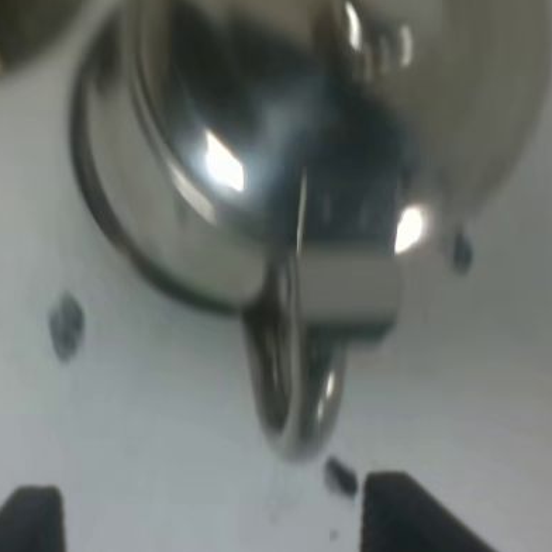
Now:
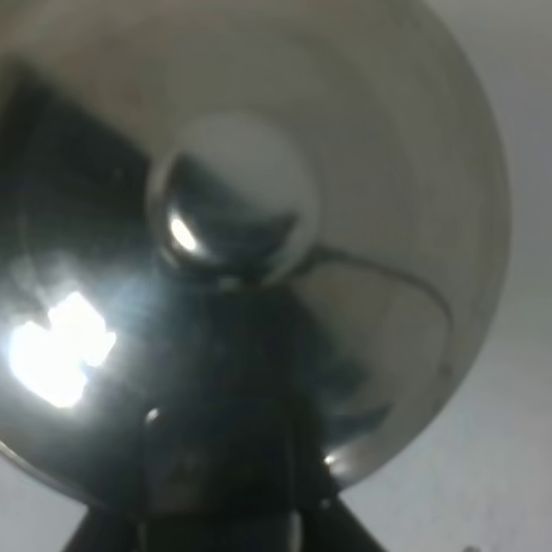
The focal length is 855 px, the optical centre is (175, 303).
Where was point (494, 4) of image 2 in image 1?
out of view
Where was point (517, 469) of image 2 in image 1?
out of view
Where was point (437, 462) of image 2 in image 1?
out of view
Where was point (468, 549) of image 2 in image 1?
out of view
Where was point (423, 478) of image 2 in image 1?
out of view
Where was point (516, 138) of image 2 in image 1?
out of view
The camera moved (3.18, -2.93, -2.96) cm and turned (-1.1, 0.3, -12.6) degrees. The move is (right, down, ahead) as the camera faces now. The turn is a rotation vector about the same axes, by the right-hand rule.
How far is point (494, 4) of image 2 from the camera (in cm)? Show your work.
In image 1: out of view, so can't triangulate
Estimated depth ~ 27.4 cm
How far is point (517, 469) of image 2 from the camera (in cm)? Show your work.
In image 1: out of view, so can't triangulate
Estimated depth ~ 28.1 cm
